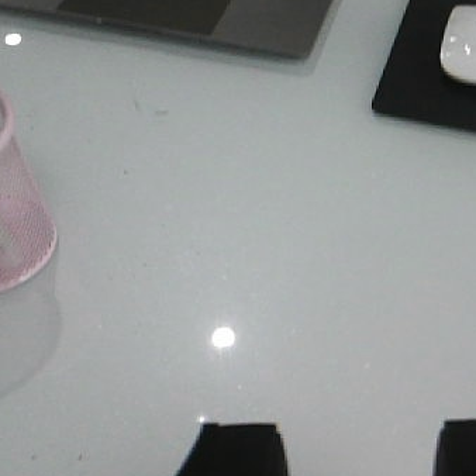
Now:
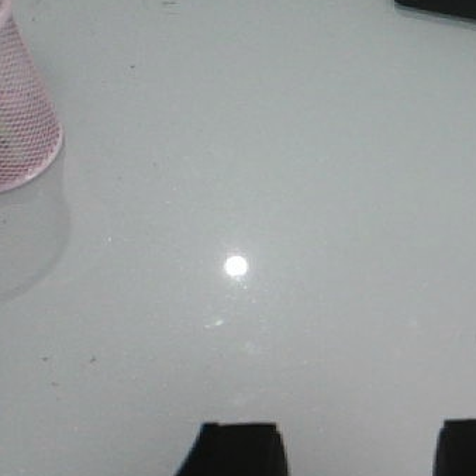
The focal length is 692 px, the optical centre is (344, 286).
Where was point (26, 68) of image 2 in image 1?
[24, 179]
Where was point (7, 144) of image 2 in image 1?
[4, 249]
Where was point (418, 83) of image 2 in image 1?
[395, 186]
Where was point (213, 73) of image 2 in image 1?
[202, 178]
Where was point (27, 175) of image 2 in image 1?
[21, 277]
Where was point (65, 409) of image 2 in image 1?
out of view
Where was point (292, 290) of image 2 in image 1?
[274, 387]
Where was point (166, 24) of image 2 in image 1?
[159, 132]
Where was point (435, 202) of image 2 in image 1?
[412, 298]
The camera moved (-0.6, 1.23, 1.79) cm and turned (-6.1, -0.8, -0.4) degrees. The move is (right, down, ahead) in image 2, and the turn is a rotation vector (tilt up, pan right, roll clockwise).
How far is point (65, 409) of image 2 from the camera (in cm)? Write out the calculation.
In image 1: out of view, so can't triangulate
Estimated depth ≈ 34.1 cm
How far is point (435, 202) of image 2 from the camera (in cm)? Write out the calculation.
In image 1: (412, 298)
Lens distortion: small
Corrected for the turn = (412, 298) rotated by (6.1, 0.8, 0.4) degrees = (422, 225)
Disparity in y = 225 - 202 = 23 px
Pixels from centre = 225 - 286 = -61 px
Depth = (focal length × move down - pixels from centre × move ahead) / disparity = (692 × 1.23 - (-61) × 1.79) / 23 = (851.16 - (-109.19)) / 23 = 960.35 / 23 = 41.8 cm
